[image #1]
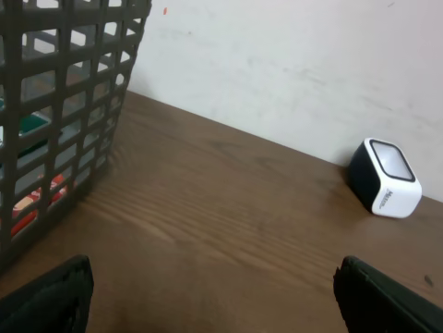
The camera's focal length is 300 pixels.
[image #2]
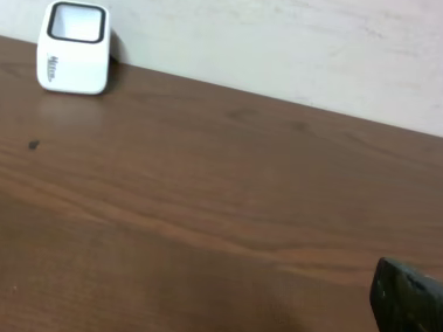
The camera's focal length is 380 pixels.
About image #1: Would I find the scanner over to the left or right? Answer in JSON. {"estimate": "right"}
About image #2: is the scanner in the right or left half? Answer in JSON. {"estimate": "left"}
